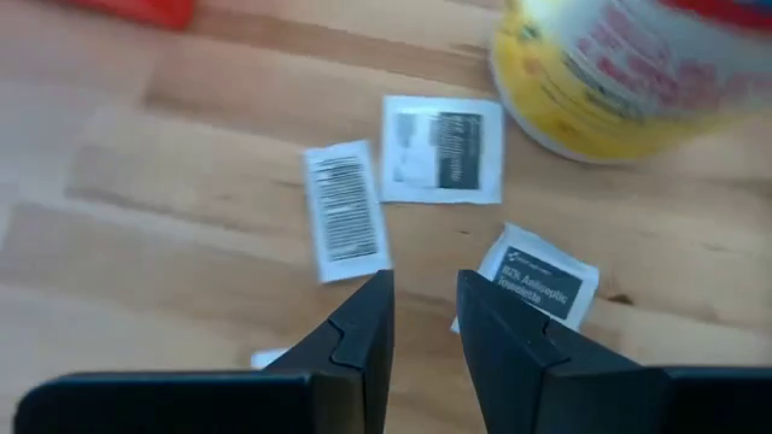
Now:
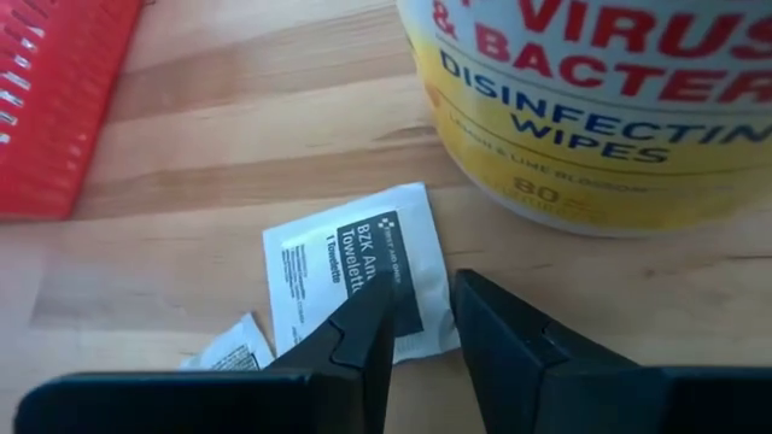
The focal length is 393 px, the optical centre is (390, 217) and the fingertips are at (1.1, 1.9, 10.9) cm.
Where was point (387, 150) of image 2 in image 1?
[456, 56]
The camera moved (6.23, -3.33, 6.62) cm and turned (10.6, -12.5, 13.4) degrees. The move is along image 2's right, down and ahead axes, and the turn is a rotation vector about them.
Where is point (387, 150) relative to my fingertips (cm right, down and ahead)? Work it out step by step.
Same point in image 1: (456, 56)
Lens distortion: small
Without the rotation = (456, 56) rotated by (-10.6, 12.5, -13.4) degrees = (510, 109)
Disparity in x = 510 - 387 = 123 px
Pixels from centre = 510 - 390 = 120 px
Depth = (focal length * move right - pixels from centre * move ahead) / disparity = (393 * 6.23 - 120 * 6.62) / 123 = (2448.39 - 794.4) / 123 = 1653.99 / 123 = 13.4 cm
Right of the camera = (x - centre x) * depth / focal length = (387 - 390) * 13.4 / 393 = -0.1 cm
Down from the camera = (y - centre y) * depth / focal length = (150 - 217) * 13.4 / 393 = -2.3 cm
From the fingertips = (right, down, depth) - fingertips = (-0.1, -2.3, 13.4) - (1.1, 1.9, 10.9) = (-1.2, -4.2, 2.5) cm
Would the fingertips close on that exact spot? no
